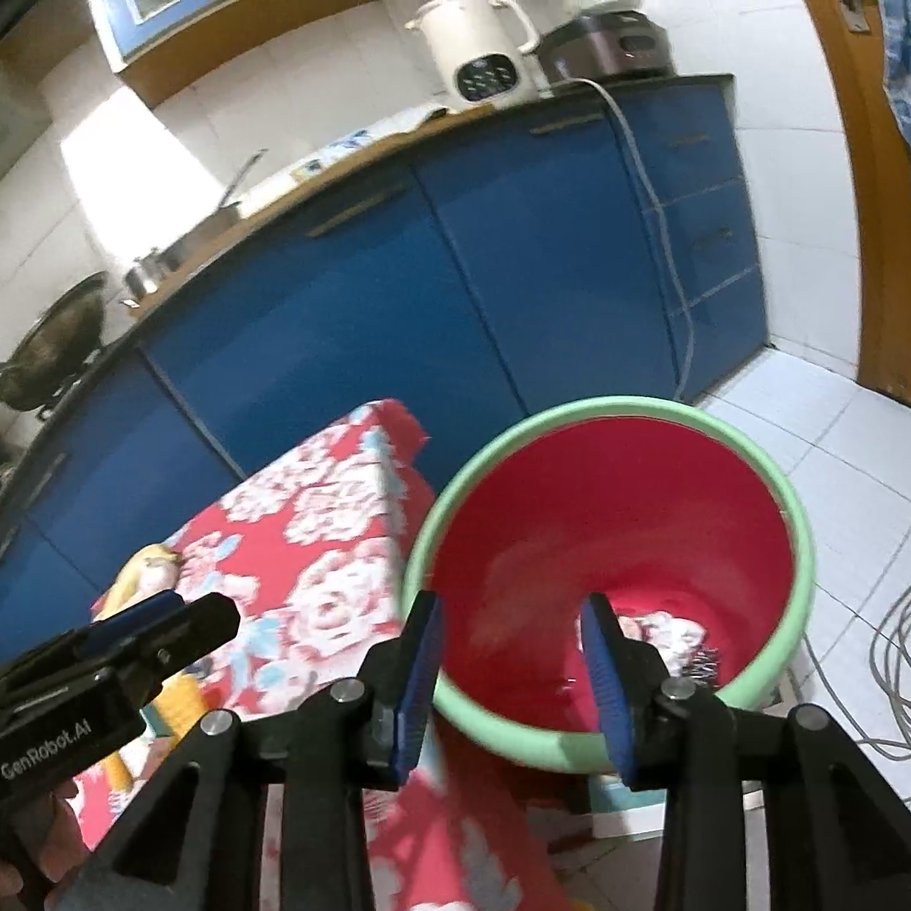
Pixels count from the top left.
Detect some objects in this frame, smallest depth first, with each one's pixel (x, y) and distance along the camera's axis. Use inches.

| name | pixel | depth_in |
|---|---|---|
| red green plastic basin | [649, 505] | 14.2 |
| metal saucepan | [225, 215] | 23.7 |

